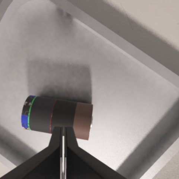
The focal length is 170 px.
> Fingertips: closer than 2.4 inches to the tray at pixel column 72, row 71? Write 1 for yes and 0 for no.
0
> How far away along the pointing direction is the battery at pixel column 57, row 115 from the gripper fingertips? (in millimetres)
approx. 33 millimetres
